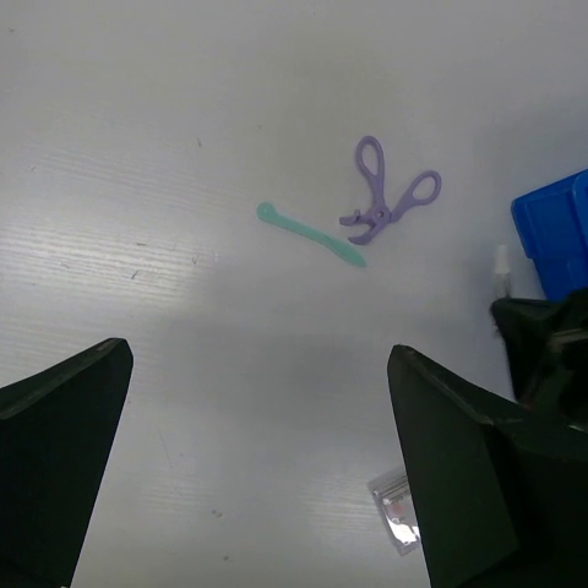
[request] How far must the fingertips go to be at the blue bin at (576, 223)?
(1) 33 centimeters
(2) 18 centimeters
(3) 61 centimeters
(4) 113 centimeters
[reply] 1
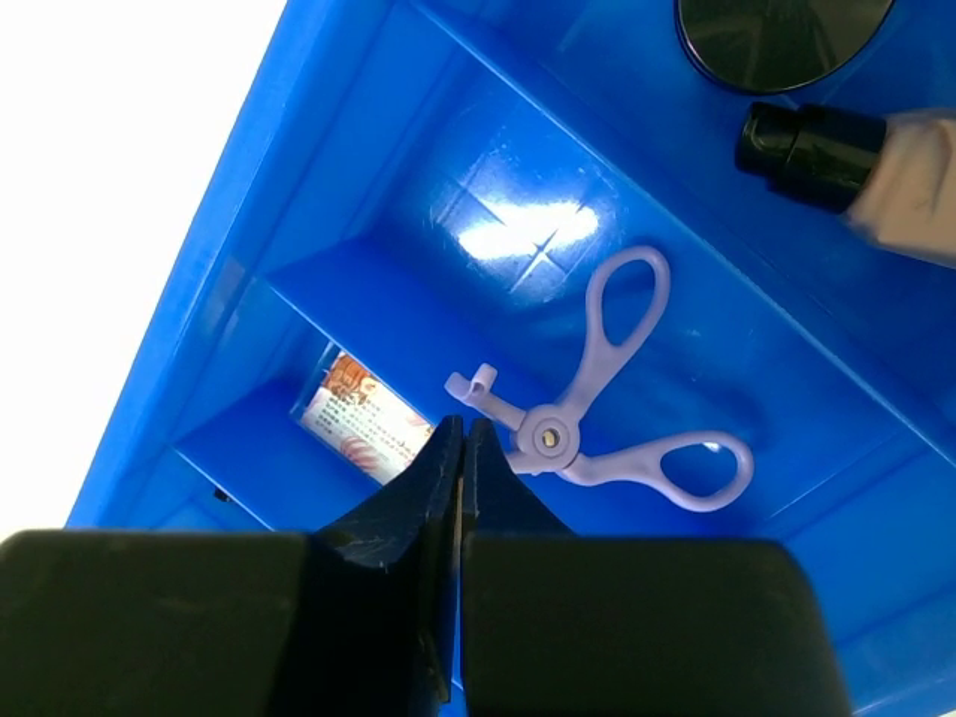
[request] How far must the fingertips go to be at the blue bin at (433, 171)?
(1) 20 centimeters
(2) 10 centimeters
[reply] 2
